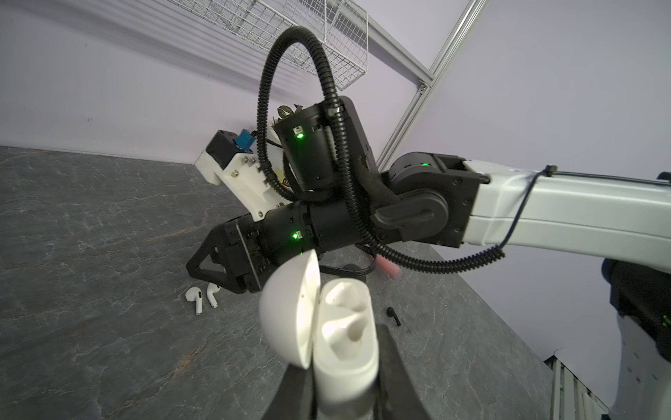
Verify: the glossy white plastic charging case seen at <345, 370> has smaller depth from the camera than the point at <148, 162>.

yes

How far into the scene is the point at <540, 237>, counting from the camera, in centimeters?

roughly 18.7 centimeters

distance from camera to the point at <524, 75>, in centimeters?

roughly 64.0 centimeters

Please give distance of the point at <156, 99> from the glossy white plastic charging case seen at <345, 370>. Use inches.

roughly 21.0 inches

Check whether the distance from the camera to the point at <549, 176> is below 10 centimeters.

no

